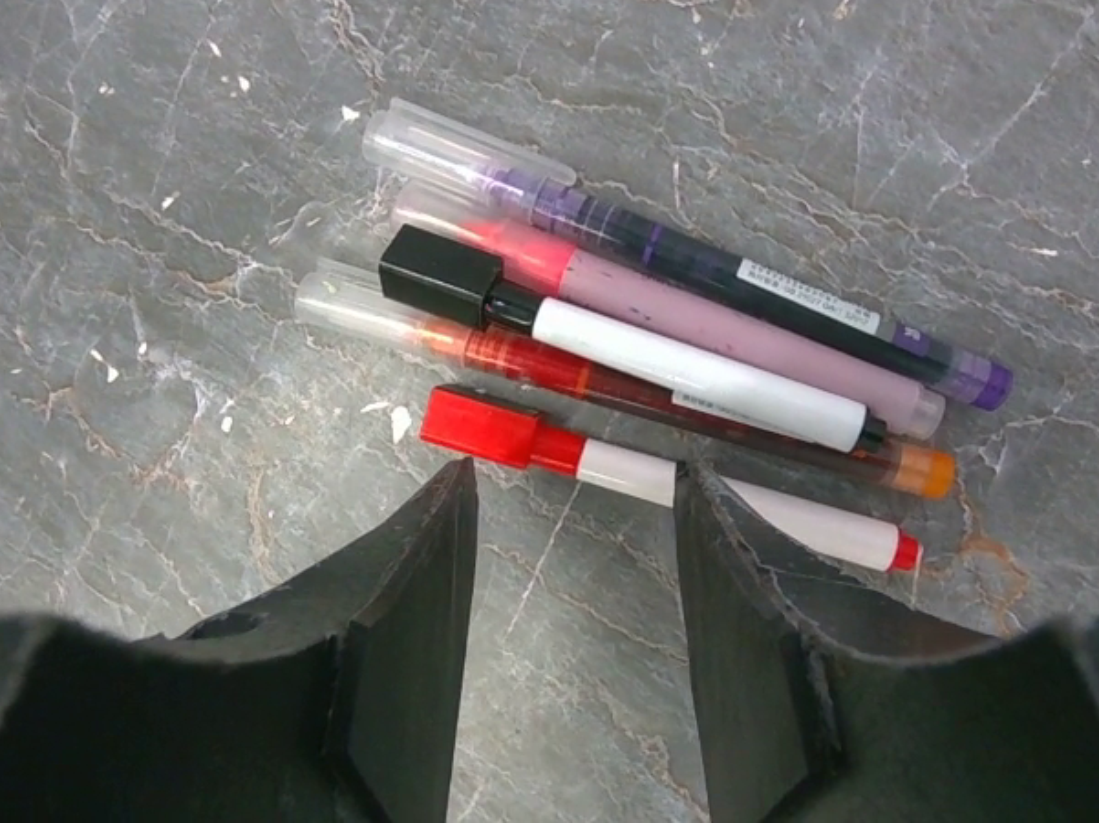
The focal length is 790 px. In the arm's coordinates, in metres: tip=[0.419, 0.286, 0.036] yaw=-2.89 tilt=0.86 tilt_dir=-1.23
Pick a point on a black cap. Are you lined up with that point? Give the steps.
Black cap: at (441, 275)
Where the gripper would land if lowered straight down: (584, 464)
Gap right in the picture ≈ -0.028 m
Gap up in the picture ≈ 0.039 m
Picture right, in the arm's axes = (cos(yaw), sin(yaw)) = (cos(-2.89), sin(-2.89)) = (-0.969, -0.249)
Picture up, in the arm's axes = (-sin(yaw), cos(yaw)) = (0.249, -0.969)
Move = gap right × picture right + gap up × picture up = -0.028 × (-0.969, -0.249) + 0.039 × (0.249, -0.969) = (0.037, -0.031) m
Goal = tip + move = (0.419, 0.286) + (0.037, -0.031) = (0.456, 0.255) m
Distance to move = √(0.037² + (-0.031)²) = 0.048 m
Lined up (within 0.02 m)? 0.048 ≥ 0.02, so no
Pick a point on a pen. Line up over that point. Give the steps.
Pen: at (441, 154)
Where the gripper would land if lowered straight down: (584, 464)
Gap right in the picture ≈ -0.031 m
Gap up in the picture ≈ 0.067 m
Picture right, in the arm's axes = (cos(yaw), sin(yaw)) = (cos(-2.89), sin(-2.89)) = (-0.969, -0.249)
Picture up, in the arm's axes = (-sin(yaw), cos(yaw)) = (0.249, -0.969)
Move = gap right × picture right + gap up × picture up = -0.031 × (-0.969, -0.249) + 0.067 × (0.249, -0.969) = (0.047, -0.057) m
Goal = tip + move = (0.419, 0.286) + (0.047, -0.057) = (0.466, 0.229) m
Distance to move = √(0.047² + (-0.057)²) = 0.074 m
Lined up before moving (within 0.02 m)? 0.074 ≥ 0.02, so no
